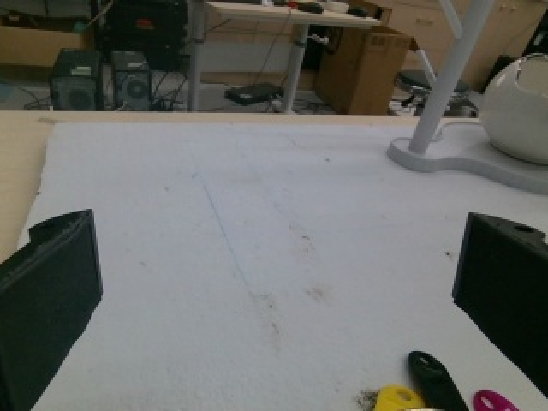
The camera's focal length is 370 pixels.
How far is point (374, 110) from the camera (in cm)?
234.2
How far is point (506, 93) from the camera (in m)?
0.417
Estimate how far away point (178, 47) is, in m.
2.618
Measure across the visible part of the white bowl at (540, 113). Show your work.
Real size: about 12.7 cm
Opposite edges: (541, 55), (541, 163)
Size in the image = 163 - 55 = 108 px
